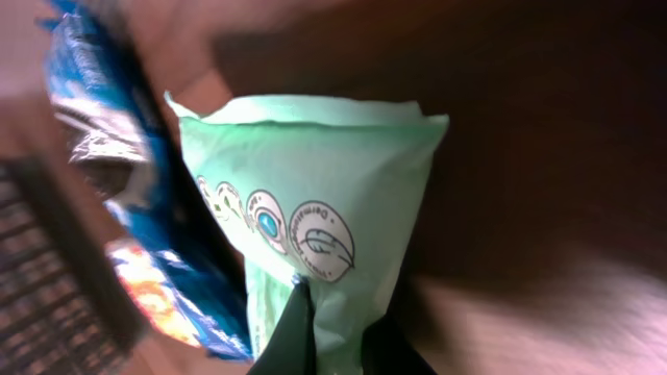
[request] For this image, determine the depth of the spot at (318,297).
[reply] Approximately 0.079 m.
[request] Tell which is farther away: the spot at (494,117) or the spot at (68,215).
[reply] The spot at (68,215).
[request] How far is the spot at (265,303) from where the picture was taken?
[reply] Approximately 0.118 m.
